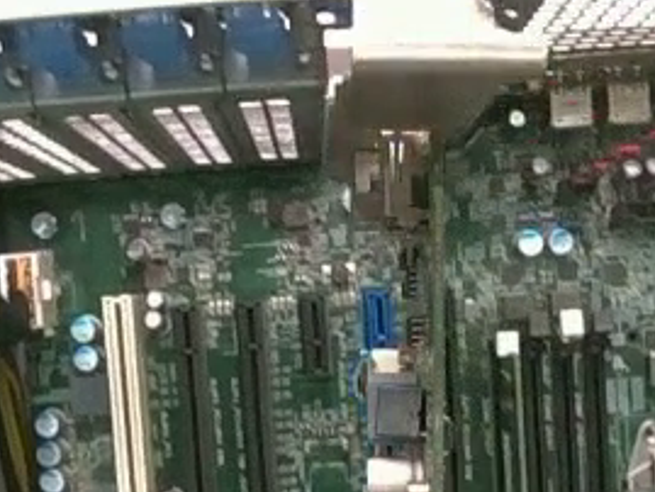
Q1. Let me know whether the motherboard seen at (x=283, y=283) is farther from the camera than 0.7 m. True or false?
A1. false

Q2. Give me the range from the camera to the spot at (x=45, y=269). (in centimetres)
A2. Roughly 30.1 cm from the viewpoint.

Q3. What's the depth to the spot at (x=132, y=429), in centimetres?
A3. It's 29.5 cm away.

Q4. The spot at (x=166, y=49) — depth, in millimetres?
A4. Roughly 200 mm.

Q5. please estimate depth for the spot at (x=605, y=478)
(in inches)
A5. It's about 12.0 in away.

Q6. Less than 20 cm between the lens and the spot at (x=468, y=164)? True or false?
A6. false

